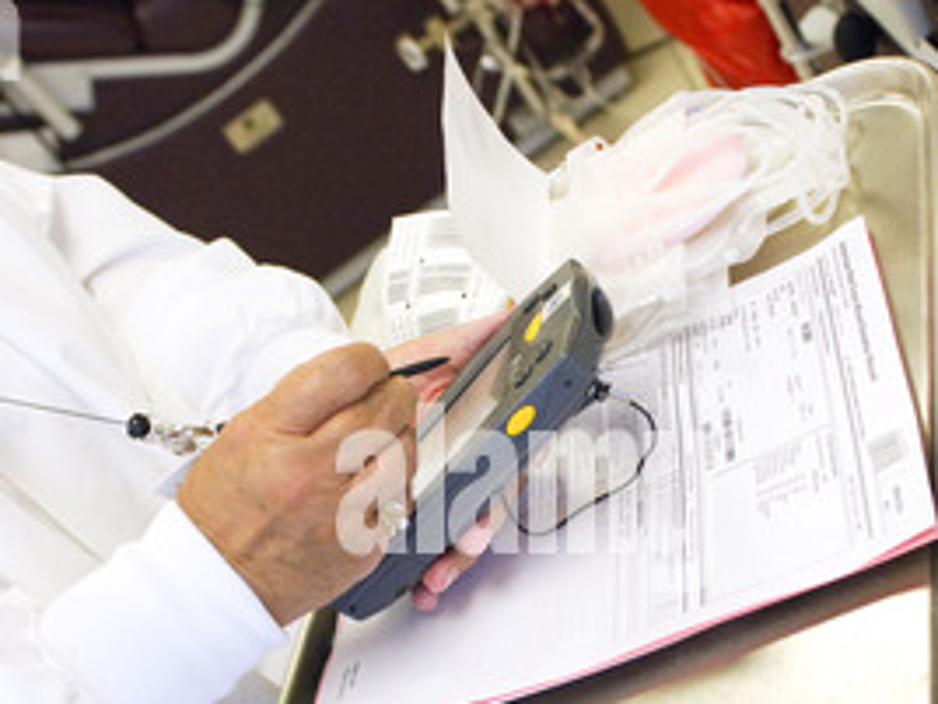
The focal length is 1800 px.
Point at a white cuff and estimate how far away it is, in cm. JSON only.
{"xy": [159, 635], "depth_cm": 88.4}
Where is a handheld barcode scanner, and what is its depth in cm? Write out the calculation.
Location: (495, 425)
Edges: (358, 618), (593, 285)
Apparent size = sqrt((593 - 358)^2 + (618 - 285)^2) = 408 px
Actual size: about 19.9 cm
Distance from the camera = focal length * actual size / apparent size = 1800 * 19.9 / 408 = 87.8 cm
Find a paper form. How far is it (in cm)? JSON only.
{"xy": [684, 523], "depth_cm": 87.3}
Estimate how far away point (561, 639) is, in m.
0.868
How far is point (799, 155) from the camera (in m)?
0.969
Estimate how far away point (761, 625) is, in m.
0.839
